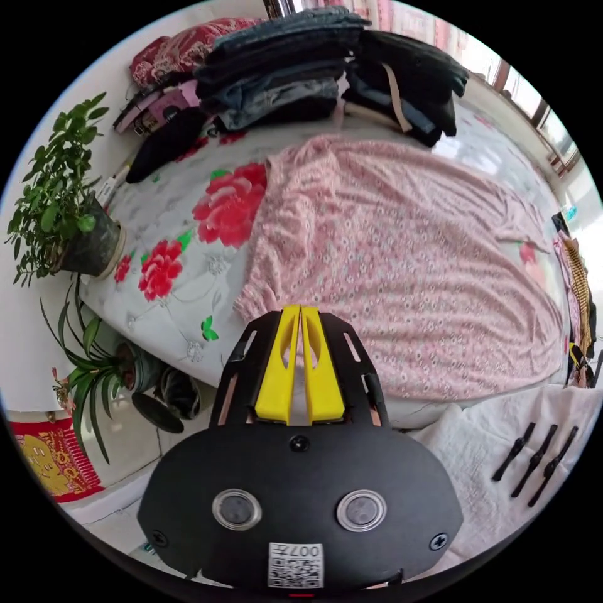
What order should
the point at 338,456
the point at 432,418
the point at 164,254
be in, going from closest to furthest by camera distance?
the point at 338,456 → the point at 432,418 → the point at 164,254

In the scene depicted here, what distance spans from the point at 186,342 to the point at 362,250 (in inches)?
13.08

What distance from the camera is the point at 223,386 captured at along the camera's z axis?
0.222 feet

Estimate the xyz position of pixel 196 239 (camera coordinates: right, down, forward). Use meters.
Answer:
(-0.217, -0.136, 0.303)

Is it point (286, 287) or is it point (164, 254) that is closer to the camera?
point (286, 287)

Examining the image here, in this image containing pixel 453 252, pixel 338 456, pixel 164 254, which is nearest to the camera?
pixel 338 456

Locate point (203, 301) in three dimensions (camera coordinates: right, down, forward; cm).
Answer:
(-17.2, -0.9, 27.6)

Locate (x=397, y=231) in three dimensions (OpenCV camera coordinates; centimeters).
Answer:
(16.0, -12.8, 26.0)

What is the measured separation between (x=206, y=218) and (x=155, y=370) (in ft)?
3.049

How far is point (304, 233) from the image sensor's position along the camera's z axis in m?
0.245

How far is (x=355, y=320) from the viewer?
23.0cm

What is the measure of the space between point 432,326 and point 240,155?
1.819 feet

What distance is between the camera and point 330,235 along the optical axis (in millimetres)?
259

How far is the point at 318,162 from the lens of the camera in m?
0.307

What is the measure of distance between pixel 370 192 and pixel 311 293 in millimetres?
238

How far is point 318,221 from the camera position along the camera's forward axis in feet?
0.894

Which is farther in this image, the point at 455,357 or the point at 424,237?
the point at 424,237

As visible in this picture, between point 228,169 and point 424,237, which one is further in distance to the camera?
point 228,169

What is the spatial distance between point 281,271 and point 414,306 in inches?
8.03

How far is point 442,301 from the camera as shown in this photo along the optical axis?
0.236 meters

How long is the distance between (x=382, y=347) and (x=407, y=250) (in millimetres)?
161

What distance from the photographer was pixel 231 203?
1.004 ft

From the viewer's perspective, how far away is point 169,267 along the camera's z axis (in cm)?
30.0
